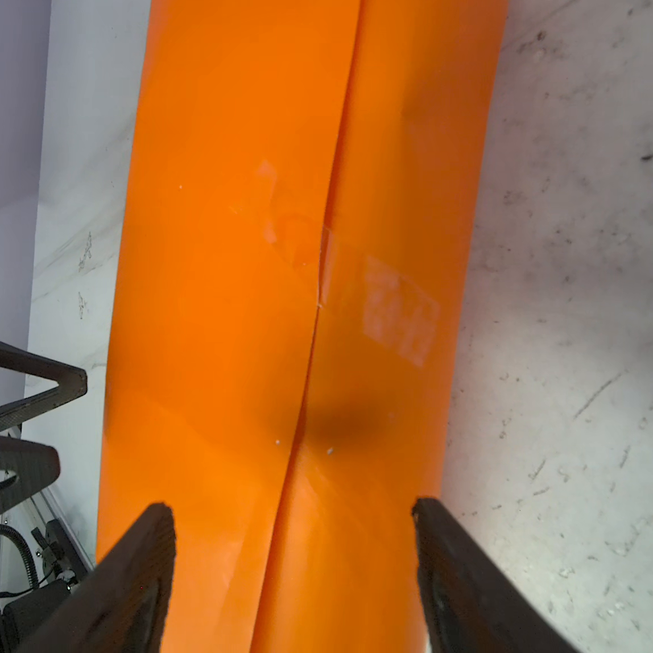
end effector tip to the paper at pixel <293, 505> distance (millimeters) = 26
